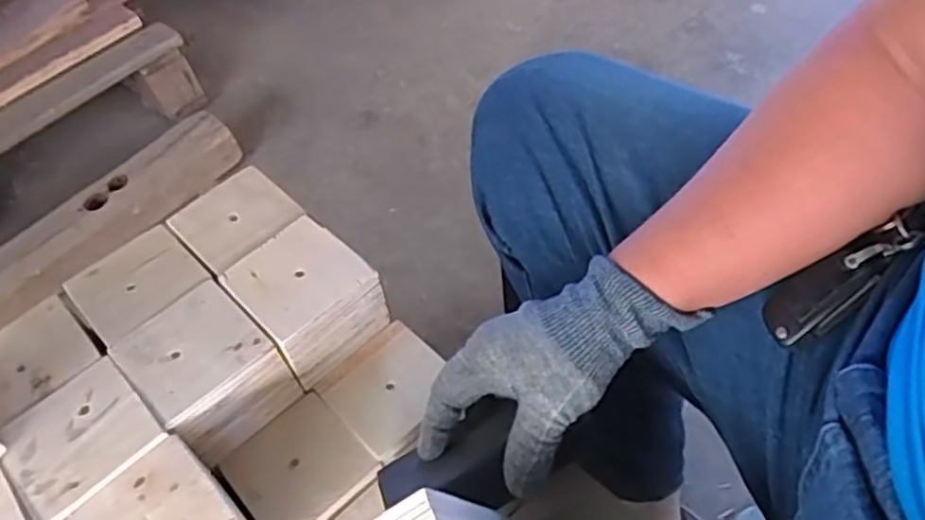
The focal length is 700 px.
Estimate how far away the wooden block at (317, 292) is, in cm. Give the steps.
Endpoints: (266, 241), (353, 351)
Real size ~ 11.5 cm
Apparent size = sqrt((353 - 266)**2 + (351 - 241)**2) = 140 px
Distance from the camera = focal length * real size / apparent size = 700 * 11.5 / 140 = 57.5 cm
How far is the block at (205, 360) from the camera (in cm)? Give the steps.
Endpoints: (161, 311), (257, 431)
Real size ~ 11.8 cm
Apparent size = sqrt((257 - 161)**2 + (431 - 311)**2) = 154 px
Distance from the camera = focal length * real size / apparent size = 700 * 11.8 / 154 = 53.6 cm
